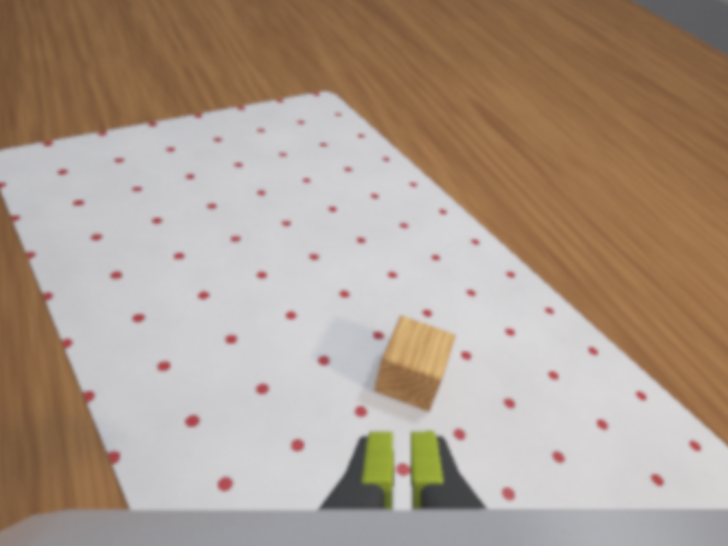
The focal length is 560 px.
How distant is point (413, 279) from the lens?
329mm

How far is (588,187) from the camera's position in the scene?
426 millimetres

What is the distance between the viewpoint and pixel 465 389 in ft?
0.911

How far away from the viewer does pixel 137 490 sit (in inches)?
8.86

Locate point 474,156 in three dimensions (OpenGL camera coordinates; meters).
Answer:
(0.087, 0.090, -0.436)

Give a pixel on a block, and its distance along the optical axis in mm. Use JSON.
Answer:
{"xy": [415, 362], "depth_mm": 250}

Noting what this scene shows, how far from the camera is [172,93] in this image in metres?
0.443

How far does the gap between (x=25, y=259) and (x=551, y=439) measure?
28.3 centimetres

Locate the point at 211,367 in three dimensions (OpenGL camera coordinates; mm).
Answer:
(-71, -45, -270)

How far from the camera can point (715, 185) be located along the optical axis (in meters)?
0.454

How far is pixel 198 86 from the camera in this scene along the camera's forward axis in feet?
1.493

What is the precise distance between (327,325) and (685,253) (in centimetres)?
26.1

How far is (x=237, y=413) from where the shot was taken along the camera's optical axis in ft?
0.833
